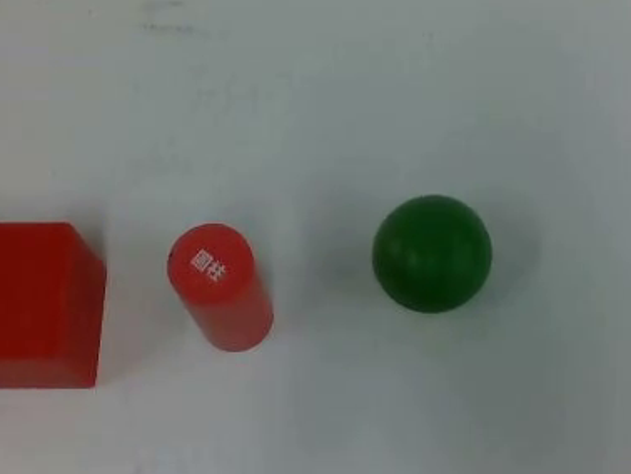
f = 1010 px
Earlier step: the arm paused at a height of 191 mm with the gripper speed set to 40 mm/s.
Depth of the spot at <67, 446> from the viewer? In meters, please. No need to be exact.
roughly 0.38 meters
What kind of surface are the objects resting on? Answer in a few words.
A plain whitish surface
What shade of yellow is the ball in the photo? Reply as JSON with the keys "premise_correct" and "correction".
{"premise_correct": false, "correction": "The ball is green, not yellow."}
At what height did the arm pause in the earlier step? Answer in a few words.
191 mm
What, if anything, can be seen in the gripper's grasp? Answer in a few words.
Nothing visible
